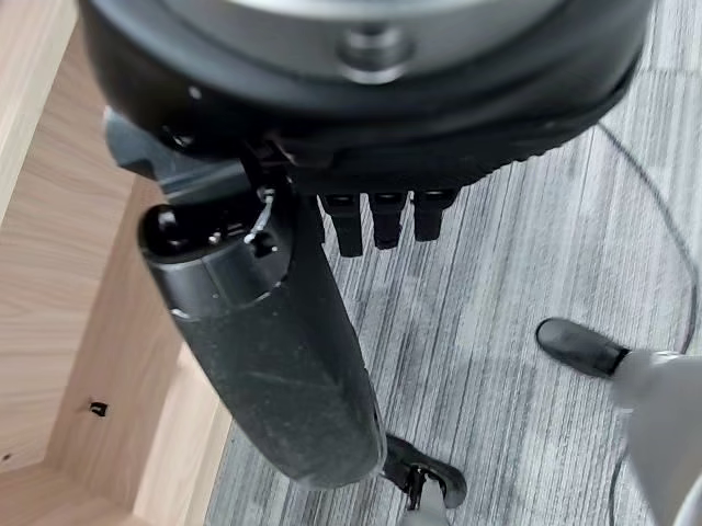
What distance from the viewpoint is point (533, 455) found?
0.508 meters

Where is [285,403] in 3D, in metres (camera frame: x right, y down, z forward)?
(-0.014, 0.028, 0.070)

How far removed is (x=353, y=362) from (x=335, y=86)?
5.7 centimetres

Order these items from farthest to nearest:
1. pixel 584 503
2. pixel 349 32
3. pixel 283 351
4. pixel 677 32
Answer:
pixel 677 32
pixel 584 503
pixel 283 351
pixel 349 32

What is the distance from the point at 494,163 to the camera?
0.204ft

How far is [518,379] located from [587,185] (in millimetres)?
354

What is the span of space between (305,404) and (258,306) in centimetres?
2.6

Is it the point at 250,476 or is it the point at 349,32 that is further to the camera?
the point at 250,476

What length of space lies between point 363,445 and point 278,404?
0.027 metres

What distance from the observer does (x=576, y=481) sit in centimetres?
48.1

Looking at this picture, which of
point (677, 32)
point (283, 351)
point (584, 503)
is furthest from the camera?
point (677, 32)

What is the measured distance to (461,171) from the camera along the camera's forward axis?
63mm

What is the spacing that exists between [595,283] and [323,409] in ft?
2.011

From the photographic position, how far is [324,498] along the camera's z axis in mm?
585

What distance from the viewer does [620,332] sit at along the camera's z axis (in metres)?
0.508

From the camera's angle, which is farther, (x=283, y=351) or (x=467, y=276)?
(x=467, y=276)

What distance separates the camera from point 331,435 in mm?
77

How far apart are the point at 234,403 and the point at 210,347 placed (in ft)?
0.047

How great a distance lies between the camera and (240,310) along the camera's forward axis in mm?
60

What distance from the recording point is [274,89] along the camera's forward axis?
0.041m

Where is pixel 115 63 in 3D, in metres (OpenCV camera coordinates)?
(-0.028, -0.025, 0.040)

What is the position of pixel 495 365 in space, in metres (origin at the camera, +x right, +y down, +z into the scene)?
(0.240, 0.152, 0.549)

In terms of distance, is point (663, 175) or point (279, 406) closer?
point (279, 406)
